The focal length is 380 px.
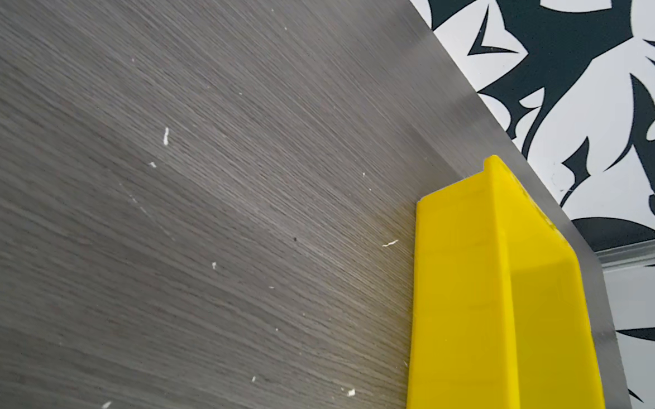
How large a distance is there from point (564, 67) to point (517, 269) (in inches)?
13.18

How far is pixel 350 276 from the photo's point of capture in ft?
0.86

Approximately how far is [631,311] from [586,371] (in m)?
0.61

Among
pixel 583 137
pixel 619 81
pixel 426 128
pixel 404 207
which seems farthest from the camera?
pixel 583 137

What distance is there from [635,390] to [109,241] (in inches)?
36.98

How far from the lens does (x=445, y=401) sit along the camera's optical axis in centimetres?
23.9

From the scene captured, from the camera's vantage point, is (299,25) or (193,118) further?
(299,25)

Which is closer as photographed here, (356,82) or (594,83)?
(356,82)

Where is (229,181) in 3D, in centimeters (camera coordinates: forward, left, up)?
(21.2, 5.7, 1.2)

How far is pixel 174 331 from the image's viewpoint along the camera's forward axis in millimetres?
162

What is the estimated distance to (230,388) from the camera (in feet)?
0.57

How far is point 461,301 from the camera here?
26.7 cm

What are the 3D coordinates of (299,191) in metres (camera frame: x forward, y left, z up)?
(0.251, 0.020, 0.007)

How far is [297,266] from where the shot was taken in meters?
0.23

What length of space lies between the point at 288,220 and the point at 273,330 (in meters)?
0.07

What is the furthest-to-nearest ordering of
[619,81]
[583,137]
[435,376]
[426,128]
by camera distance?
[583,137] > [619,81] > [426,128] > [435,376]

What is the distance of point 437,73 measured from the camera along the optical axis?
51.7 cm

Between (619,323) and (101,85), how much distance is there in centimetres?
97.9

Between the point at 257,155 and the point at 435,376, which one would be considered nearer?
the point at 257,155

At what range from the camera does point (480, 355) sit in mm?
237

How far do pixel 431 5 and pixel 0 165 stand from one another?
0.54 meters

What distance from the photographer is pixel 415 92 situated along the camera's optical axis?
442 mm

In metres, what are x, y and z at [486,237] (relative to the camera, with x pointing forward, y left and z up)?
(0.277, -0.112, -0.023)
